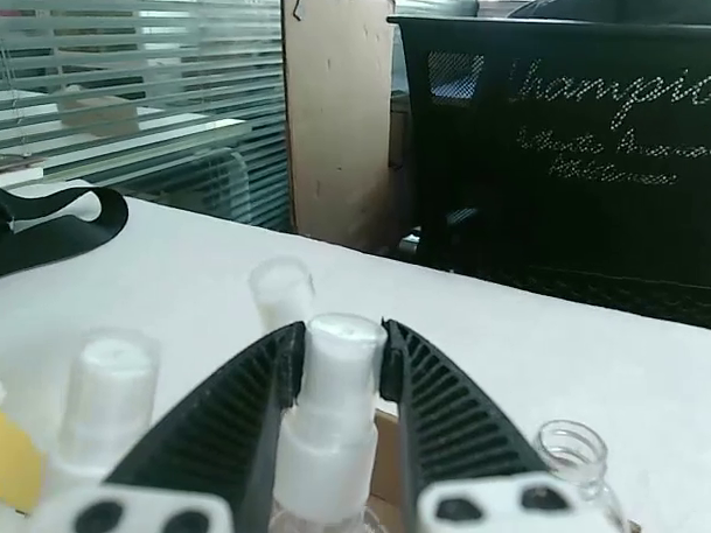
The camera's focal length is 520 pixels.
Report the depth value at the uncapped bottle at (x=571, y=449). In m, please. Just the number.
0.320
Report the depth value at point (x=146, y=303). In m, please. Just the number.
0.443
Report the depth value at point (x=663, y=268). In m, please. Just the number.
0.626
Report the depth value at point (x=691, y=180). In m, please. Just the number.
0.569
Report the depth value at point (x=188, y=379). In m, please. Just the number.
0.358
